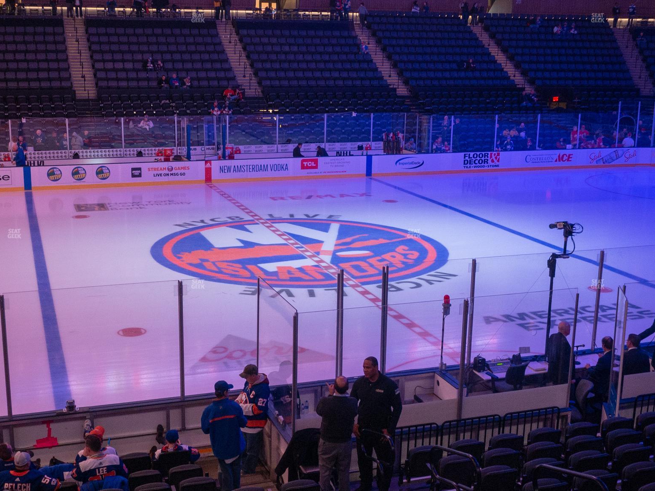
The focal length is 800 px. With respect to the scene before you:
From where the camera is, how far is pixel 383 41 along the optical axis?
38.1 meters

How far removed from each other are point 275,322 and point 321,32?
31.1 metres

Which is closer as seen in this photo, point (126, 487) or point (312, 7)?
point (126, 487)

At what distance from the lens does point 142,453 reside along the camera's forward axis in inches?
306

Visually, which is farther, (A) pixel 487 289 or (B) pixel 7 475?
(A) pixel 487 289

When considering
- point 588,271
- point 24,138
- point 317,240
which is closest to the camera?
point 588,271

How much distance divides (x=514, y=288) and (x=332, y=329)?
3460 millimetres

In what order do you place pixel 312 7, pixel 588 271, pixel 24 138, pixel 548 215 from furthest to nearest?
pixel 312 7, pixel 24 138, pixel 548 215, pixel 588 271

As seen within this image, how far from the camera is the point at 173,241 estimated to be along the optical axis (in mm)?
18155

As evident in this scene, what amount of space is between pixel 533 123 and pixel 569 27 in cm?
1218

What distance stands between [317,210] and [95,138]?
31.9ft

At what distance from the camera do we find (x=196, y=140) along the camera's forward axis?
94.5 feet

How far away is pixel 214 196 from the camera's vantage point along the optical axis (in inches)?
972

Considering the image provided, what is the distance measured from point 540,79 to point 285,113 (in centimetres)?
1416

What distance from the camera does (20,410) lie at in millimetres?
8701

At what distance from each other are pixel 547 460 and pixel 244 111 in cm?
2506

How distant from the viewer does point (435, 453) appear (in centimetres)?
740

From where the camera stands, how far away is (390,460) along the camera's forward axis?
297 inches

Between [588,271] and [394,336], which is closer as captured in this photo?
[394,336]

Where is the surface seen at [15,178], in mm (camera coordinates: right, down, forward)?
(-9848, -2121, 24940)

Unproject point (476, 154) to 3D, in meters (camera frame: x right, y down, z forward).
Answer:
(5.72, -3.48, 31.00)

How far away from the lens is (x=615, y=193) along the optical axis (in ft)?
85.2

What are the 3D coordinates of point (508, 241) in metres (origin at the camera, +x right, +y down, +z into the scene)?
(4.15, -0.08, 18.59)
